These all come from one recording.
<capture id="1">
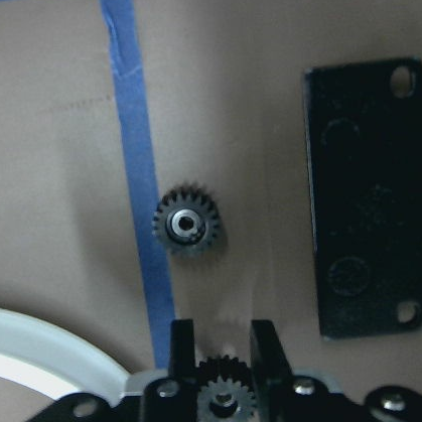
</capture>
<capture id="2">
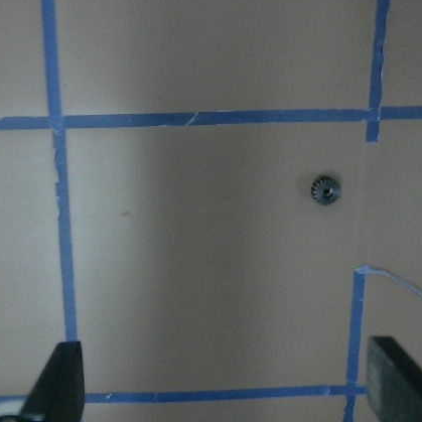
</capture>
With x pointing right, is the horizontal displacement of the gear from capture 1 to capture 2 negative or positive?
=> positive
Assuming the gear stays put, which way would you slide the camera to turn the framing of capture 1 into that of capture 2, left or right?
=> left
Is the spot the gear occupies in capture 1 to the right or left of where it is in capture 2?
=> left
